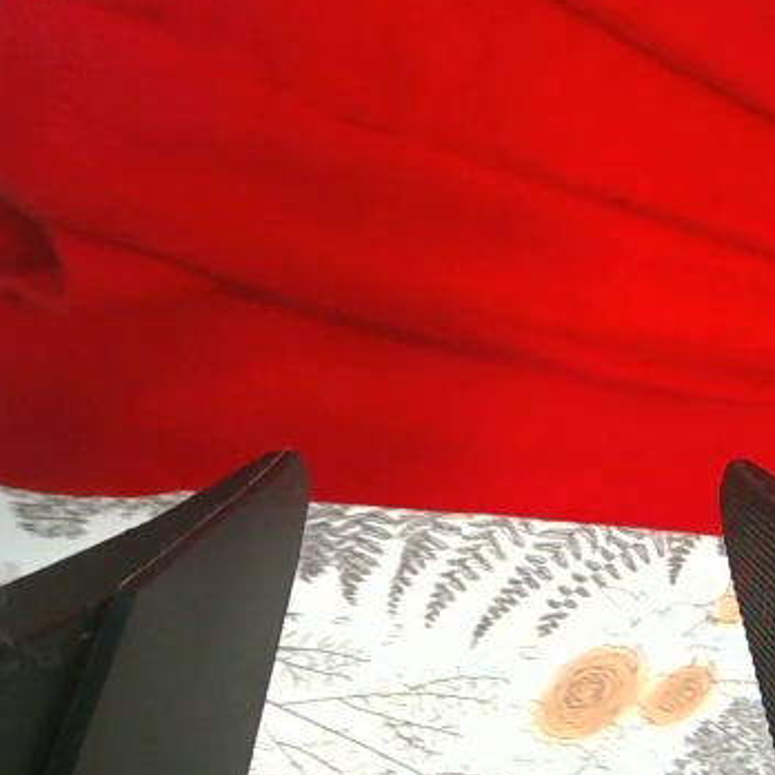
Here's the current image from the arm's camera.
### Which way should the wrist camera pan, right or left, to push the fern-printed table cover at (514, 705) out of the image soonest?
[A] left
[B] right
A

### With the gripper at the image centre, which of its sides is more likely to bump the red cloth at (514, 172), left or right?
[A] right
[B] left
A

